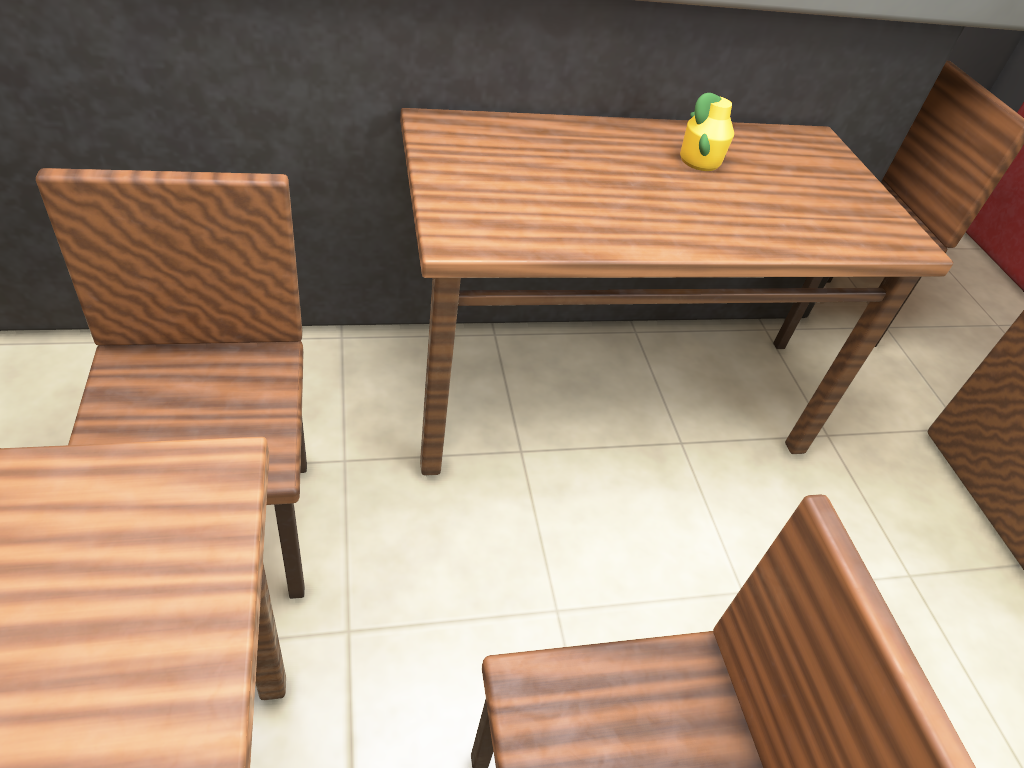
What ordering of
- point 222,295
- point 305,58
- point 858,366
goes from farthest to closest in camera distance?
1. point 858,366
2. point 305,58
3. point 222,295

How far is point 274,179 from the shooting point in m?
1.447

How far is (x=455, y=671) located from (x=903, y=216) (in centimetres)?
155.5

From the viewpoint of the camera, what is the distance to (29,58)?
67.45 inches

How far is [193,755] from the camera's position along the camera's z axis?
81.8cm

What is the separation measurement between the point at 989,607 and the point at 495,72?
1.924 m

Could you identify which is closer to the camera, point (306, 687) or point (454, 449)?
point (306, 687)

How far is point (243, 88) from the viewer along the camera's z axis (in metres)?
1.842

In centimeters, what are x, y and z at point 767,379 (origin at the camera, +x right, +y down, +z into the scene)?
(86.3, -1.5, 254.4)

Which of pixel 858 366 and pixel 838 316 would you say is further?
pixel 838 316

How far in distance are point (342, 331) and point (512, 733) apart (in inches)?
60.56

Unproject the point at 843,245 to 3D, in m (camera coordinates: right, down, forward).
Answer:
(0.774, -0.323, 1.758)

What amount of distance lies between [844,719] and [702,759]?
29.6cm

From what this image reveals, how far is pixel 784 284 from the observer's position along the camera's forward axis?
264.6cm

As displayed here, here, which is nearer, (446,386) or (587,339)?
(446,386)

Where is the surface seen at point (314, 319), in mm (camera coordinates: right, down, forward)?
(-630, -206, 2403)

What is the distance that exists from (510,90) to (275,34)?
23.09 inches

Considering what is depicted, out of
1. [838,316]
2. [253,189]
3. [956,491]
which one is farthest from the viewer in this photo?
[838,316]

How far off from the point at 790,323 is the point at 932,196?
59.5 cm

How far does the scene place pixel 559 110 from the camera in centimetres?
202.5

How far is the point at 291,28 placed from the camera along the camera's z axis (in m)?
1.761

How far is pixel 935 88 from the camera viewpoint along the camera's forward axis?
7.972 feet

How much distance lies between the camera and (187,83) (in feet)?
5.943
